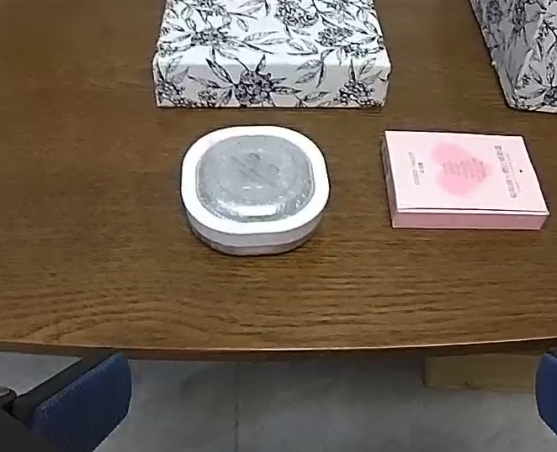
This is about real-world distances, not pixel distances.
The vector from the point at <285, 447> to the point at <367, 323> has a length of 28.7 in.
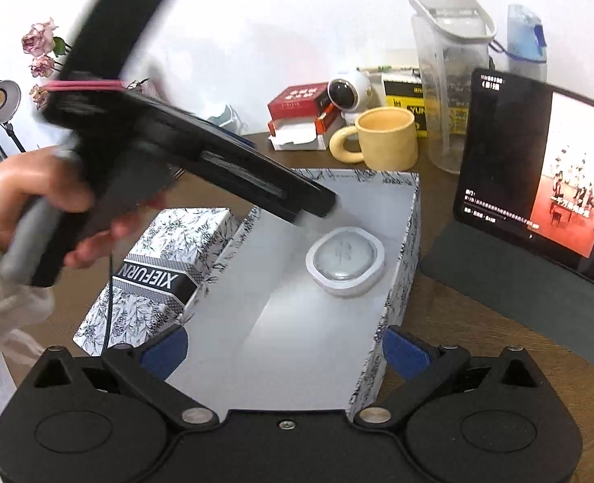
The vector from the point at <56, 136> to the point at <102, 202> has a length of 60.8 in.
